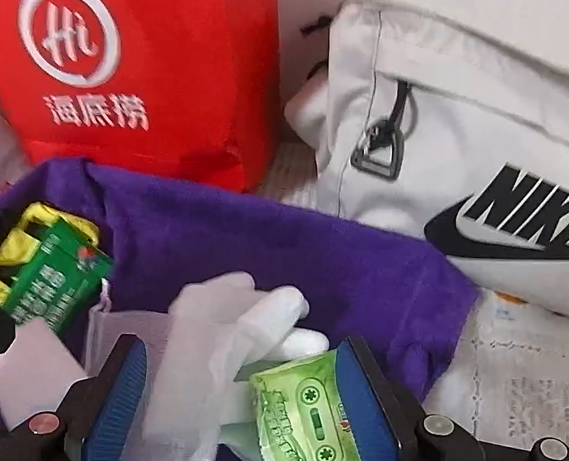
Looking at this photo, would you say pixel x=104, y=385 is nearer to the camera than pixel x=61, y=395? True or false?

True.

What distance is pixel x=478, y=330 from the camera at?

25.8 centimetres.

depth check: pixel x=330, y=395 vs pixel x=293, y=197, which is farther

Pixel x=293, y=197.

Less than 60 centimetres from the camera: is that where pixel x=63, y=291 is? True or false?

True.

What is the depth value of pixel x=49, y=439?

6.3 centimetres.

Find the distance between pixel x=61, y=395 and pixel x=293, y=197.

23.7 centimetres.

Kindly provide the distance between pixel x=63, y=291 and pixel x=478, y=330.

28.8 centimetres.

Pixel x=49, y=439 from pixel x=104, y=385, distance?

2.3 centimetres.

